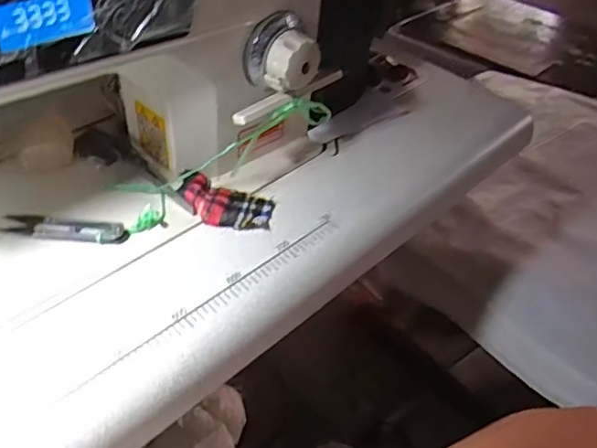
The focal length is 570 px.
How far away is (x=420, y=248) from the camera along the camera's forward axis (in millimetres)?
659

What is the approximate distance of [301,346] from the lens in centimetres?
109.8

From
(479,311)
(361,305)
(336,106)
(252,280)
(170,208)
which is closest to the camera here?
(252,280)

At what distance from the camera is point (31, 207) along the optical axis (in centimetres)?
45.8

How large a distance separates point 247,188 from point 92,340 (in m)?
0.179

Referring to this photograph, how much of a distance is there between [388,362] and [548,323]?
0.458m

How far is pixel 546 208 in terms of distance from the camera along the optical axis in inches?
27.74

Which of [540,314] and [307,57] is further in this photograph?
[540,314]

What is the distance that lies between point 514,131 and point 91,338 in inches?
17.84

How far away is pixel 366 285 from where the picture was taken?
3.776ft

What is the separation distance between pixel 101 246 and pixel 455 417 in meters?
0.685

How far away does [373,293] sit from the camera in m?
1.133

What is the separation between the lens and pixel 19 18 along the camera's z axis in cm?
31.8

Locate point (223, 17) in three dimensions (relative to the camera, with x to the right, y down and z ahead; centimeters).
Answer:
(-5.4, -14.9, 41.4)

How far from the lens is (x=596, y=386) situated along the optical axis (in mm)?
589

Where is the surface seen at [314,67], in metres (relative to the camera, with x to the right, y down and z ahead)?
(0.013, -0.125, 0.459)

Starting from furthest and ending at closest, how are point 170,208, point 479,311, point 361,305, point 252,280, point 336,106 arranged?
point 361,305 → point 479,311 → point 336,106 → point 170,208 → point 252,280

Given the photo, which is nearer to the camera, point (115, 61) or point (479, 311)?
point (115, 61)

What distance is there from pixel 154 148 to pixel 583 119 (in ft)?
2.077

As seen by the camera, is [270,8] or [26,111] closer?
[270,8]

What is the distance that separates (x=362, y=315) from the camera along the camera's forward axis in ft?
3.635

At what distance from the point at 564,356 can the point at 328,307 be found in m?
0.585

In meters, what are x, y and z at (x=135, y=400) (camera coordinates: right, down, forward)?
(-0.100, 0.108, 0.353)
